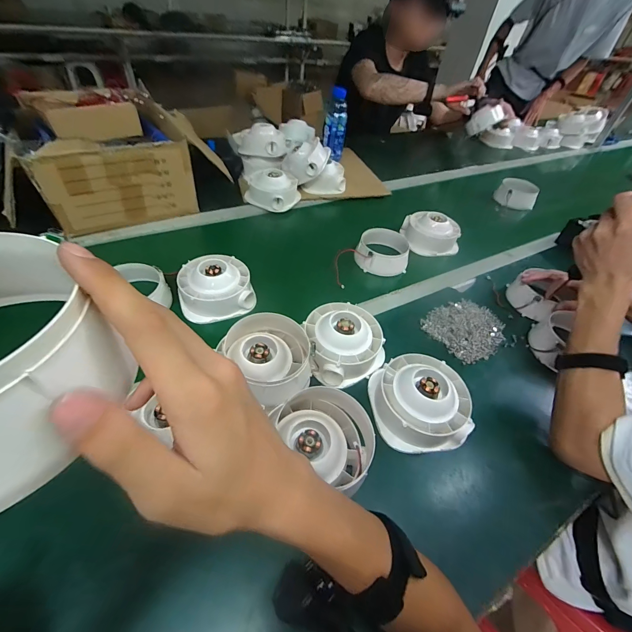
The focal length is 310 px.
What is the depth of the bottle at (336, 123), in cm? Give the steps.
Edge pixels: (340, 86), (331, 160)
True size ~ 24.4 cm
Size in pixels = sqrt((340 - 331)**2 + (160 - 86)**2) = 75 px
Depth = focal length * true size / size in pixels = 310 * 24.4 / 75 = 100.9 cm
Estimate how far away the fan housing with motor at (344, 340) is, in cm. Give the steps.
Edge pixels: (342, 302), (342, 389)
True size ~ 14.5 cm
Size in pixels = 389 - 302 = 87 px
Depth = focal length * true size / size in pixels = 310 * 14.5 / 87 = 51.7 cm
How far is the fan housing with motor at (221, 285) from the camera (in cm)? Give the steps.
Edge pixels: (177, 292), (255, 292)
True size ~ 14.9 cm
Size in pixels = 255 - 177 = 78 px
Depth = focal length * true size / size in pixels = 310 * 14.9 / 78 = 59.2 cm
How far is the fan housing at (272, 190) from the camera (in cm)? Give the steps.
Edge pixels: (243, 196), (301, 196)
True size ~ 15.8 cm
Size in pixels = 301 - 243 = 58 px
Depth = focal length * true size / size in pixels = 310 * 15.8 / 58 = 84.4 cm
